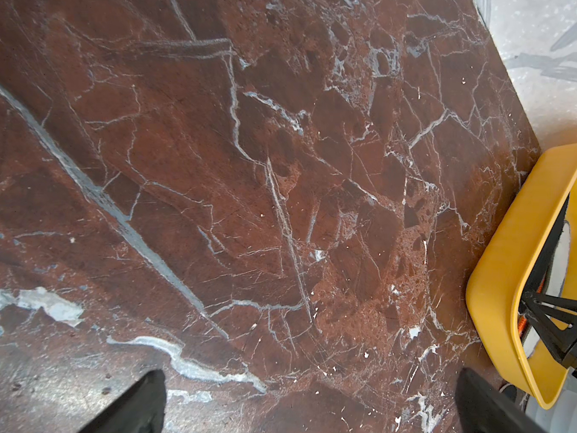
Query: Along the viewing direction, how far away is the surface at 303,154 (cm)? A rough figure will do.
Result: It's roughly 24 cm from the lens.
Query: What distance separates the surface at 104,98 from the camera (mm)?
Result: It's roughly 179 mm from the lens.
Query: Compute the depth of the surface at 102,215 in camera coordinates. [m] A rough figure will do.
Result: I'd estimate 0.18 m.
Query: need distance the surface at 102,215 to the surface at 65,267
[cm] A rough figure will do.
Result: They're about 3 cm apart.
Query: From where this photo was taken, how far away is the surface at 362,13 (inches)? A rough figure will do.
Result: About 10 in from the camera.
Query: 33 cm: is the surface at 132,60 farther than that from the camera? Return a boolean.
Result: false
